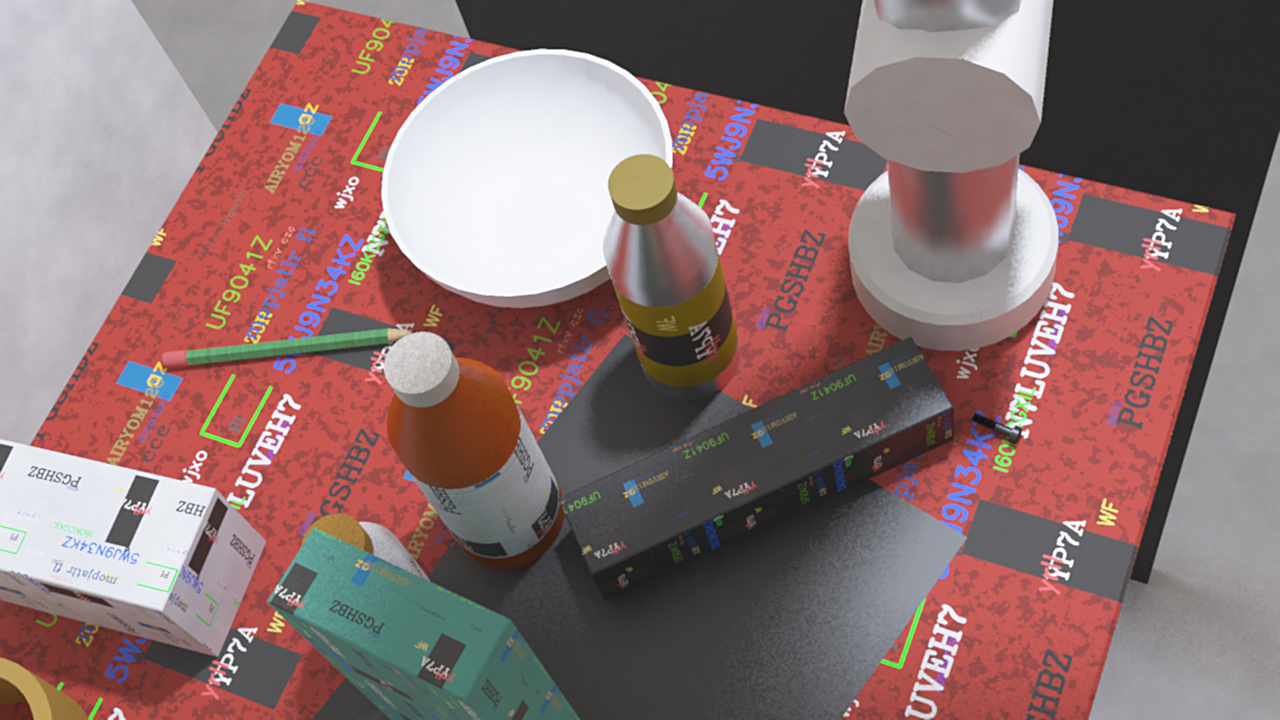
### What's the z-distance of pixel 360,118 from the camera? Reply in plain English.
Estimated at 99.5 centimeters.

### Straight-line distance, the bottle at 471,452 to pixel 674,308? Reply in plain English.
The distance is about 12.4 centimeters.

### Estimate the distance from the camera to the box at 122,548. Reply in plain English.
Its depth is about 80.0 centimeters.

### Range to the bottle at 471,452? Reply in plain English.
It's 73.3 centimeters away.

